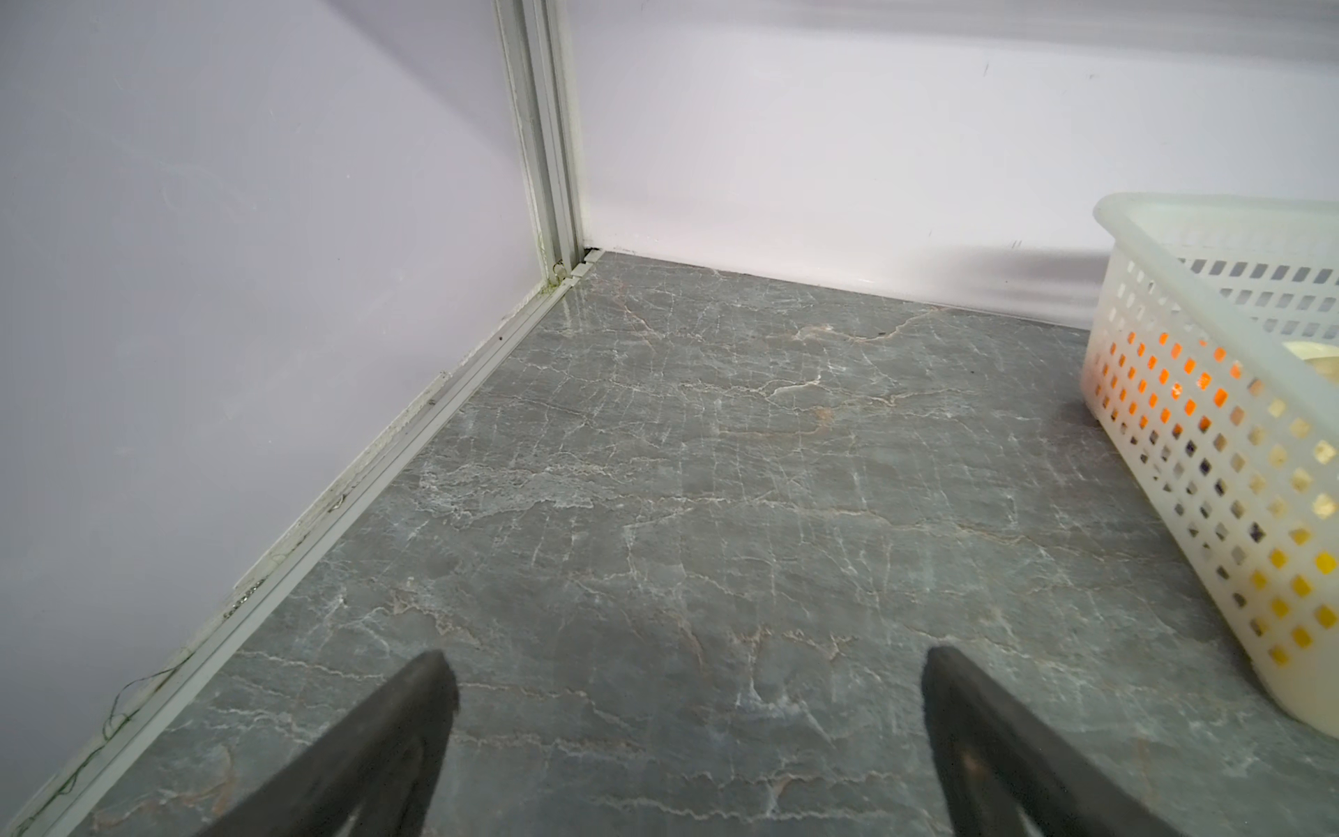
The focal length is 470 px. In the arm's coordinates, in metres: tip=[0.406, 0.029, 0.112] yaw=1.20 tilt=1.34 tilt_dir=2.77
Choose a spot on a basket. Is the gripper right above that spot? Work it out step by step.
Basket: at (1220, 413)
Where the gripper would land: (670, 817)
Error right in the image: about 0.230 m
Error up in the image: about 0.108 m
Image right, in the arm's axes = (cos(yaw), sin(yaw)) = (cos(1.20), sin(1.20)) = (0.362, 0.932)
Image up, in the arm's axes = (-sin(yaw), cos(yaw)) = (-0.932, 0.362)
Move = error right * image right + error up * image up = 0.230 * (0.362, 0.932) + 0.108 * (-0.932, 0.362) = (-0.017, 0.253) m
Target = tip + move = (0.406, 0.029) + (-0.017, 0.253) = (0.389, 0.282) m
Distance to move = sqrt((-0.017)^2 + 0.253^2) = 0.254 m
Lined up (within 0.02 m)? 0.254 >= 0.02, so no
